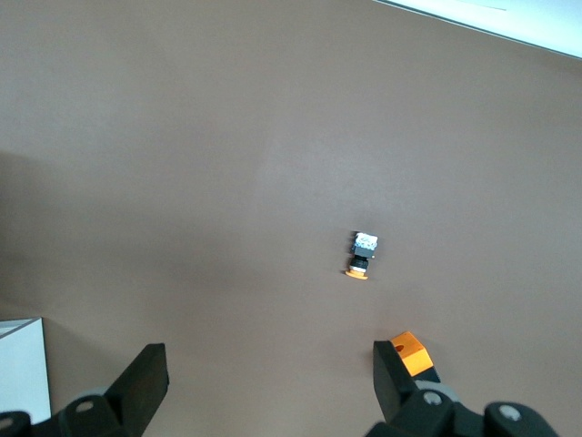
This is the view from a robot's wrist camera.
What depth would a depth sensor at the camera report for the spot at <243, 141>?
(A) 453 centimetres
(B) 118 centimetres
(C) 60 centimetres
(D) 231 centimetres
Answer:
(C) 60 centimetres
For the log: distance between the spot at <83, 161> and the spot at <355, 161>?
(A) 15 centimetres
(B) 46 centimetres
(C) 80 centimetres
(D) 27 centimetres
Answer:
(B) 46 centimetres
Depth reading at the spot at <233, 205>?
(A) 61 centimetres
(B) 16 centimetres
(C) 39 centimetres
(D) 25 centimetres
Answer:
(A) 61 centimetres
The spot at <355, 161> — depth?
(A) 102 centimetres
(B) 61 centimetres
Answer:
(B) 61 centimetres
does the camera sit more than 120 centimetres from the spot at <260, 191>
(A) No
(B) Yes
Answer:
(A) No
